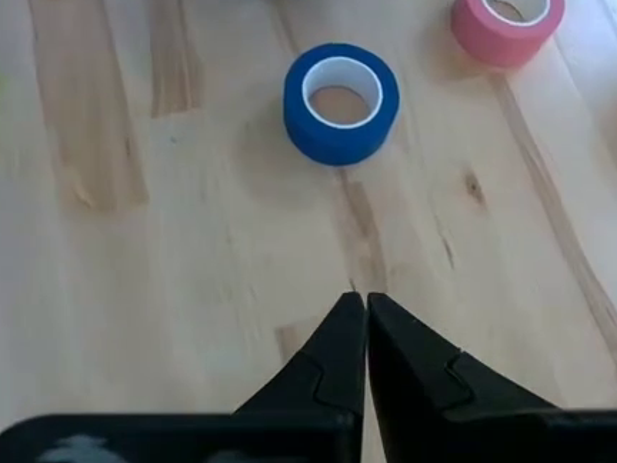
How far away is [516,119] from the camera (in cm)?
27.2

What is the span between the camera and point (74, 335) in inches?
8.77

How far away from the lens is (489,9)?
26.3 cm

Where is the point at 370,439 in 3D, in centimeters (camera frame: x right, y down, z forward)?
(3.0, 9.9, 21.8)

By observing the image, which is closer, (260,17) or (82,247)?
(82,247)

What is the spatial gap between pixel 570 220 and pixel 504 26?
117 millimetres

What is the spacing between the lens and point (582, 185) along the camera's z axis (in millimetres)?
263

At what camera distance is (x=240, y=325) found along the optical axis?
22.9cm

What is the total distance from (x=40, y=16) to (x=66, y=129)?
0.074 m

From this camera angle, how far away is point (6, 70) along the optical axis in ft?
0.852

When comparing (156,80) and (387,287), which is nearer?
(387,287)

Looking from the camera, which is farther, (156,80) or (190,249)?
(156,80)

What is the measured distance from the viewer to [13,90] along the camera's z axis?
25.7cm

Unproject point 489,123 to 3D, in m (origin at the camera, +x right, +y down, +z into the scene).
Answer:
(0.107, -0.063, 0.270)

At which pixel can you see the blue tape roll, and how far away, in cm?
(340, 102), 26.8 cm

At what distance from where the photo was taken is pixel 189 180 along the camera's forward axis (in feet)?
0.815

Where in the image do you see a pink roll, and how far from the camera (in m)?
(507,17), 0.279 m

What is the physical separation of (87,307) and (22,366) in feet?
0.123

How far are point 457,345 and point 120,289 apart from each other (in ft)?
0.557
